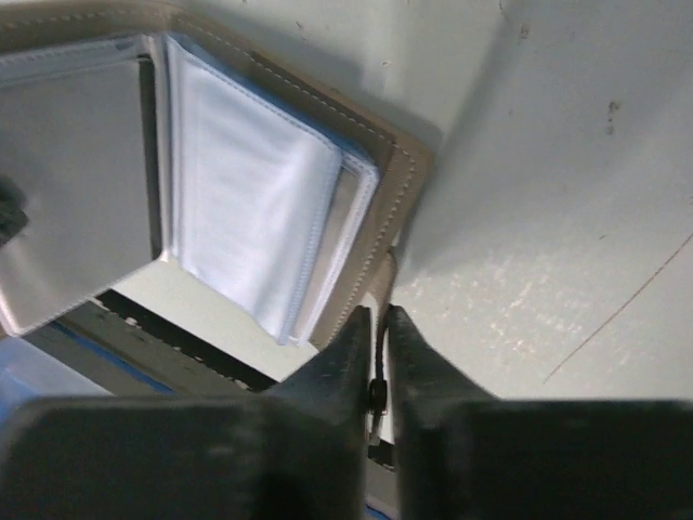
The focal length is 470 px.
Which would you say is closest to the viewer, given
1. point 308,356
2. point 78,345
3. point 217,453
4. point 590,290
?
point 217,453

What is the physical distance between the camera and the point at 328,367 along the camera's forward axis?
0.09 meters

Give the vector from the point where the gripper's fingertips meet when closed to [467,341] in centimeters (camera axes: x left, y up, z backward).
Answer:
(-3.2, -1.1, -1.1)

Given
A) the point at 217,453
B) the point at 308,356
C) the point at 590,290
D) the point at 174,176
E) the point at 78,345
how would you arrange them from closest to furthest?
1. the point at 217,453
2. the point at 590,290
3. the point at 174,176
4. the point at 308,356
5. the point at 78,345

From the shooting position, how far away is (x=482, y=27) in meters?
0.10

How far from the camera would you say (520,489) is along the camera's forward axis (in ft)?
0.10

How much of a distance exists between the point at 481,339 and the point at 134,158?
0.416ft

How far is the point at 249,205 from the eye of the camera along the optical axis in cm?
14.9

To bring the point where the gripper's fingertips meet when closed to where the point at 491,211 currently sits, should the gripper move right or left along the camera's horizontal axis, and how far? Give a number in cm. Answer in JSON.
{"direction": "right", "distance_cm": 2.9}

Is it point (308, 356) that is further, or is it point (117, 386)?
point (117, 386)

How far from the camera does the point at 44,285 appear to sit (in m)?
0.15

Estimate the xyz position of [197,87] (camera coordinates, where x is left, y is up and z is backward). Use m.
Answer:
(0.041, 0.048, -0.133)

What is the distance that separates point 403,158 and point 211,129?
58mm

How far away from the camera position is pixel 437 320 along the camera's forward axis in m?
0.16

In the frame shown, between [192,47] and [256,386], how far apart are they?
0.587 feet

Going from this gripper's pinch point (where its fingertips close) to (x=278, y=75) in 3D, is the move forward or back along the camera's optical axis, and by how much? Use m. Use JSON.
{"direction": "back", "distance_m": 0.021}

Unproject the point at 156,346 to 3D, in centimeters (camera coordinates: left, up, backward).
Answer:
(11.1, -5.1, -28.1)

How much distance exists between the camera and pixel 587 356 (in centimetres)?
13.9

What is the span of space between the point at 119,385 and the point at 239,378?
13.4 cm

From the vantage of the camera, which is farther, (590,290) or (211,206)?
(211,206)

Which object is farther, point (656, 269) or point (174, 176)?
point (174, 176)

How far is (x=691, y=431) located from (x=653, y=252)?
9.5cm

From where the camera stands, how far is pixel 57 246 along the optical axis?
0.15 meters

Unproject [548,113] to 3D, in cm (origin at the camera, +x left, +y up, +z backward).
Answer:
(-4.6, 3.4, -10.3)

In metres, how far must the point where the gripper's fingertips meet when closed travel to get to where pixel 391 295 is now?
0.02

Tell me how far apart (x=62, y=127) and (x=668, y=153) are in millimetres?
151

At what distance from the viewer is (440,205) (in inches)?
5.19
